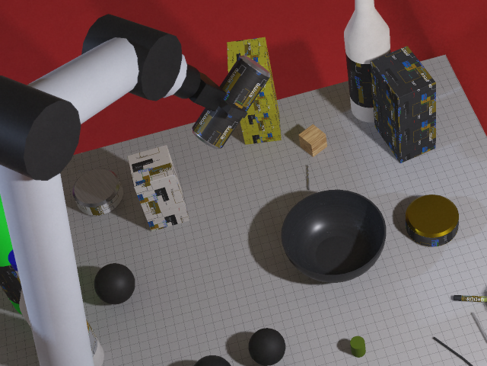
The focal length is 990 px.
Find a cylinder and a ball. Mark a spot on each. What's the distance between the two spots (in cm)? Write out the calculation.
Cylinder: at (358, 346), depth ≈ 148.3 cm
Ball: at (114, 284), depth ≈ 157.8 cm
Gap in the image plane ≈ 38.6 cm
Depth gap = 157.8 - 148.3 = 9.5 cm
Distance = √(gap in the image plane² + depth gap²) = √(38.6² + 9.5²) = 39.8 cm
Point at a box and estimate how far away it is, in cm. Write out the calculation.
Position in the image: (157, 187)
Edges: (137, 194), (178, 182)
Apparent span = √((178 - 137)² + (194 - 182)²) = 43 px
Actual span ≈ 7.1 cm
Depth = focal length × actual span / apparent span = 990 × 7.1 / 43 = 163.5 cm
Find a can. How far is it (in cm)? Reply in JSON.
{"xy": [237, 94], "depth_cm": 140.7}
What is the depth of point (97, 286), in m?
1.590
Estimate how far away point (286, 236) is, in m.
1.598
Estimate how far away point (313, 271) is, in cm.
159.3
